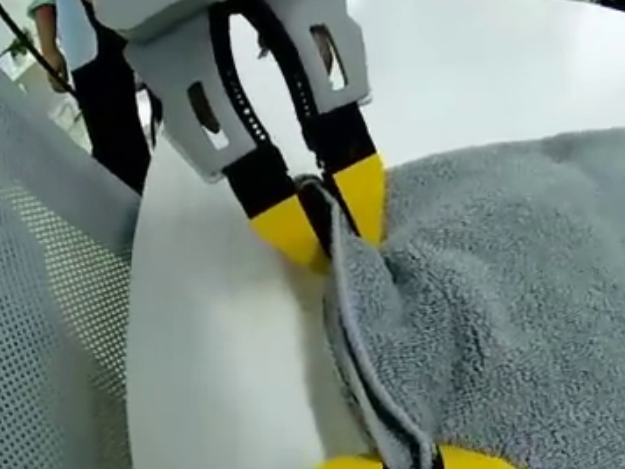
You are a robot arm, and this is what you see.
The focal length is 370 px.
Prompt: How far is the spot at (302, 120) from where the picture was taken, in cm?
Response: Roughly 14.2 centimetres from the viewpoint.

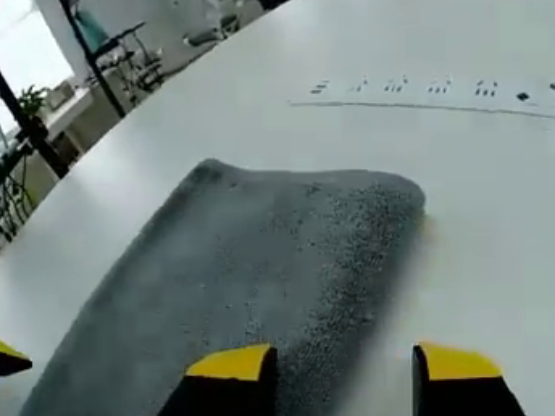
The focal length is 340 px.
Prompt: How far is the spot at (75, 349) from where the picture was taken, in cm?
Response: Roughly 19.8 centimetres from the viewpoint.

